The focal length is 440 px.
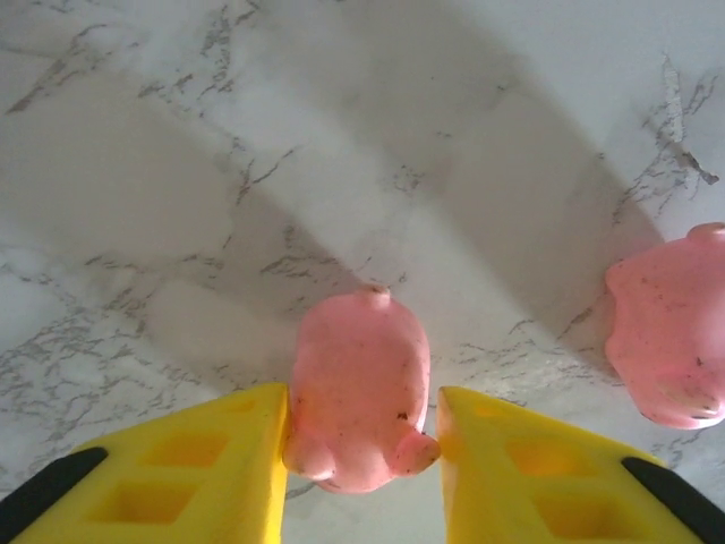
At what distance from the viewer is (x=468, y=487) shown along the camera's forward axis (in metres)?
0.070

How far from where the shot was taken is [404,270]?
0.109m

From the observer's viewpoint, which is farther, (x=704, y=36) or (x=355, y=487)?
(x=704, y=36)

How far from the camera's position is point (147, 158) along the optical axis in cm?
10.1

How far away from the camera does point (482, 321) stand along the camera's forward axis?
0.369 feet

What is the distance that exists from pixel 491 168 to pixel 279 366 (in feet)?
0.233

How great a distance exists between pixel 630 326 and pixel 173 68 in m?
0.122

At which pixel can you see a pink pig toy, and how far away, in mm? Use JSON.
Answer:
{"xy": [360, 374], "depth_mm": 86}

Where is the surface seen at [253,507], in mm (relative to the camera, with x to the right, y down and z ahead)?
(-17, 37, 70)

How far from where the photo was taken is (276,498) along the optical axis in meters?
0.086

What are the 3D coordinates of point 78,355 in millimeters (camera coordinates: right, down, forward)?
(-67, 20, 105)

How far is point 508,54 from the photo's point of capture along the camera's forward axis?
10.5cm

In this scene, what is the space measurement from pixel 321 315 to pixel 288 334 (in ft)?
0.064

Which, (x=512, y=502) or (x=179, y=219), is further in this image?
(x=179, y=219)

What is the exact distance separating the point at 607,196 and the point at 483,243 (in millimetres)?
34

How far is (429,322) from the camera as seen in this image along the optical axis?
11.1 centimetres

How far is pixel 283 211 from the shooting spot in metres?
0.105
